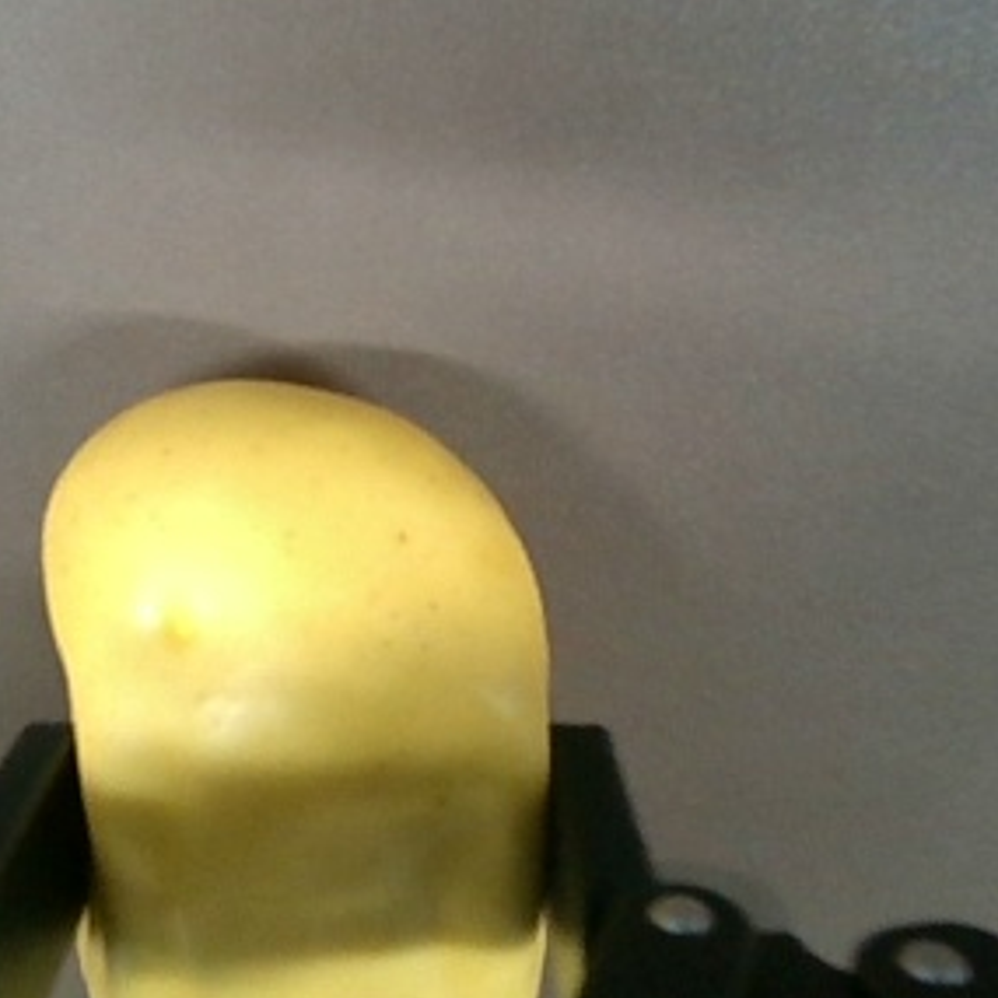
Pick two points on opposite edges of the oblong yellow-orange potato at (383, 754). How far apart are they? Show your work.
Actual size ≈ 4.9 cm
Opposite edges: (83, 783), (547, 739)
Size in the image = √((547 - 83)² + (783 - 739)²) = 466 px
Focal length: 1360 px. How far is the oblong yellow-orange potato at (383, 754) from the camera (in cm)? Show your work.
Distance = focal length · actual size / size in the image = 1360 · 4.9 / 466 = 14.3 cm
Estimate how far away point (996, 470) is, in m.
0.167
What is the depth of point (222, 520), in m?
0.138
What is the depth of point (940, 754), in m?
0.183
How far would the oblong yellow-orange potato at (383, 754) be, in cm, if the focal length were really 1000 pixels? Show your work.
Distance = focal length · actual size / size in the image = 1000 · 4.9 / 466 = 10.5 cm
